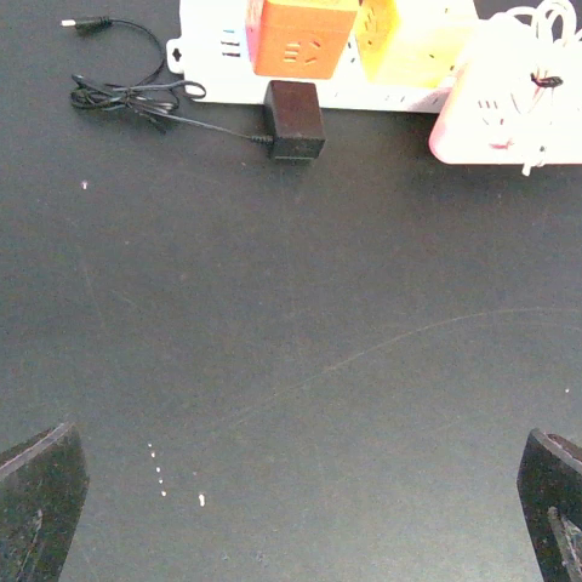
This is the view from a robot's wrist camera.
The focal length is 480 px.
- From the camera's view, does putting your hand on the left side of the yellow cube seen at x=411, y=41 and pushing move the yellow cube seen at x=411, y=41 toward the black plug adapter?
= no
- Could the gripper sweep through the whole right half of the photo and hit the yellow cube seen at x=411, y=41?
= yes
